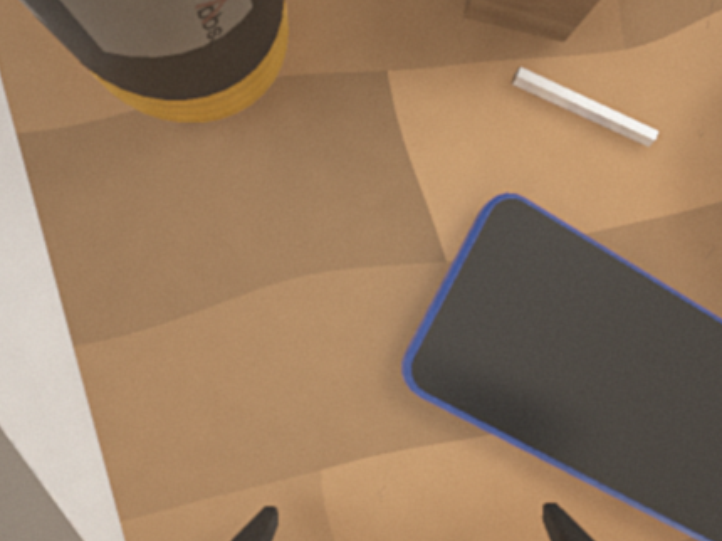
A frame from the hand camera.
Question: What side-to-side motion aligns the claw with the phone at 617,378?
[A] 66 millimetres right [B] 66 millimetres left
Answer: [A]

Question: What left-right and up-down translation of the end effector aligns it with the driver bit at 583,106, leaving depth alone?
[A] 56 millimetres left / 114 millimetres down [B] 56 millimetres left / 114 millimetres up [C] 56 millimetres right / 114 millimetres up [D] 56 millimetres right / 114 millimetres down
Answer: [C]

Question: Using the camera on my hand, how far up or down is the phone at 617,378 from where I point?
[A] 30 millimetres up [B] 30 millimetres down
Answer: [A]

